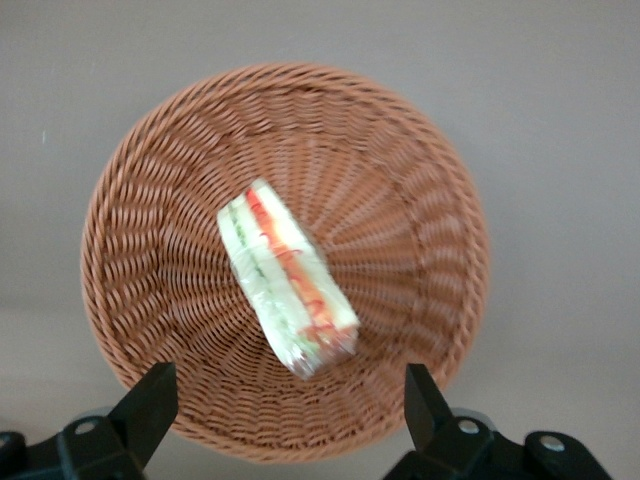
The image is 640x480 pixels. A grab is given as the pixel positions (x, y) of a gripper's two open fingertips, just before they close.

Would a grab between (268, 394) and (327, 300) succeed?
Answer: No

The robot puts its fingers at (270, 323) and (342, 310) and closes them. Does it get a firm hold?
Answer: No

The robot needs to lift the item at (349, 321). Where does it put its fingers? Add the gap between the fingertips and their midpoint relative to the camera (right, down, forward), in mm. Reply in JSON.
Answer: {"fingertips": [[252, 334], [347, 269]], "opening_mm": 69, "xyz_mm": [-14, 34, 231]}

